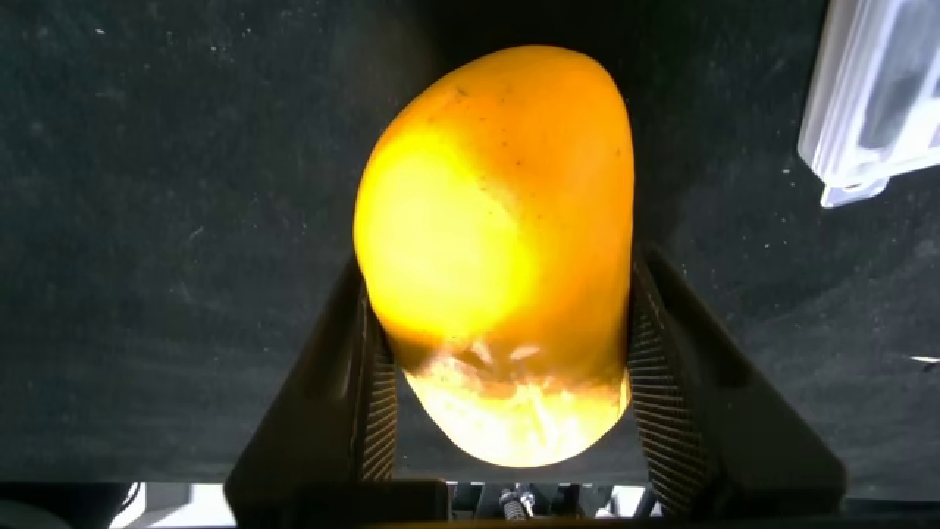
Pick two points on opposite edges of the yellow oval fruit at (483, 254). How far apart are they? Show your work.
Physical size ~ 4.9 cm
Edge pixels: (355, 252), (627, 258)
Size in pixels = sqrt((627 - 355)**2 + (258 - 252)**2) = 272 px
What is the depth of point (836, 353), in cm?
20.0
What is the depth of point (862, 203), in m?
0.132
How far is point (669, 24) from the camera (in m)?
0.092
